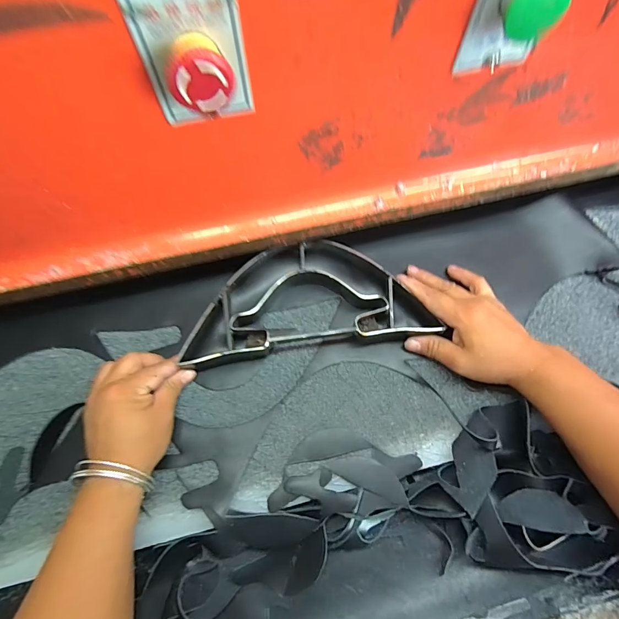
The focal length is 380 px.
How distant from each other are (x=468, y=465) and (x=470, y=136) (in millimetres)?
304

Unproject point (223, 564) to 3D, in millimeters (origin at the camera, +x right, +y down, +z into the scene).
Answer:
(-79, 236, 352)

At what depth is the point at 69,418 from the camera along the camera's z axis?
37.5cm

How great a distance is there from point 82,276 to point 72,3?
238mm

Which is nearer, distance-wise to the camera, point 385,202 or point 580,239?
point 385,202

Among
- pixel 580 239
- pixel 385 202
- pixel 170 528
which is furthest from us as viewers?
pixel 580 239

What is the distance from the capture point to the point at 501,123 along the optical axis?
349 mm

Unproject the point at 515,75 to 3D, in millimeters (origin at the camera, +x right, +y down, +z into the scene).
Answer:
(164, -187, 303)

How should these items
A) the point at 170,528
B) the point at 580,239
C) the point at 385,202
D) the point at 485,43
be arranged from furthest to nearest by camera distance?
1. the point at 580,239
2. the point at 385,202
3. the point at 170,528
4. the point at 485,43

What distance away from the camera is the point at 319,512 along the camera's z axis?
0.348 metres

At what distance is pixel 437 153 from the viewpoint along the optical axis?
1.199 feet

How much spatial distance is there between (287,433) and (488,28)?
1.196 feet

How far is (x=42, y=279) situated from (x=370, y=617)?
0.432 metres

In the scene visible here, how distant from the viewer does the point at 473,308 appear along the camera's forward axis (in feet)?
1.198

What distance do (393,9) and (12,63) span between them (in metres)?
0.224

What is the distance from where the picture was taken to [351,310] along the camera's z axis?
1.389 feet

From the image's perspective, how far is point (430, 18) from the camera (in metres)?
0.246

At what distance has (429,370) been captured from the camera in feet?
1.316

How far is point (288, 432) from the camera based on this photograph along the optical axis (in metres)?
0.375

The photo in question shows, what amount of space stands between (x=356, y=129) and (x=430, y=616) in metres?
0.428

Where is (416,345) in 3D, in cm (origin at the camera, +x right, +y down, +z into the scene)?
(11.1, 3.7, 39.5)

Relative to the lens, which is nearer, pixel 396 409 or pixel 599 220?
pixel 396 409

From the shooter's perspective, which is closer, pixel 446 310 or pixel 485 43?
pixel 485 43
